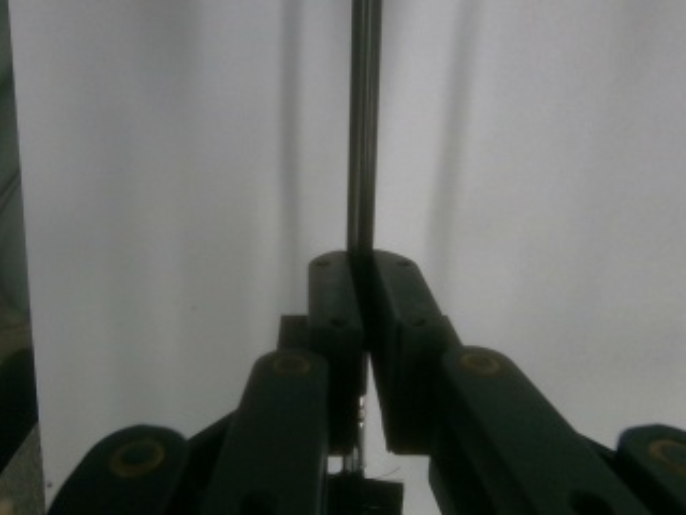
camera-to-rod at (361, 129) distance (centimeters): 9.3
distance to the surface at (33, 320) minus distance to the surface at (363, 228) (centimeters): 7.3
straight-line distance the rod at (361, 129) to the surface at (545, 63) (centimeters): 8.6
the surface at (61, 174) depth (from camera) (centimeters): 15.3
